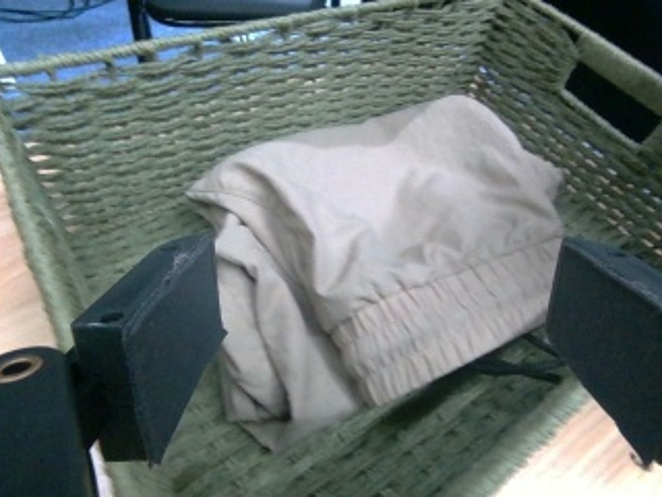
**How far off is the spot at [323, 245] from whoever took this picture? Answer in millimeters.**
Approximately 248mm

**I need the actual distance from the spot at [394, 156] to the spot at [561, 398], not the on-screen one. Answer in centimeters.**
Approximately 25.2cm

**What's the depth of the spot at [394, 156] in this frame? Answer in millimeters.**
Approximately 364mm

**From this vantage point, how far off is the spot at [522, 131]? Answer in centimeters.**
Approximately 40.5cm

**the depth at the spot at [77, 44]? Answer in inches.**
Approximately 58.5in

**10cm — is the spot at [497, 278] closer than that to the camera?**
Nope

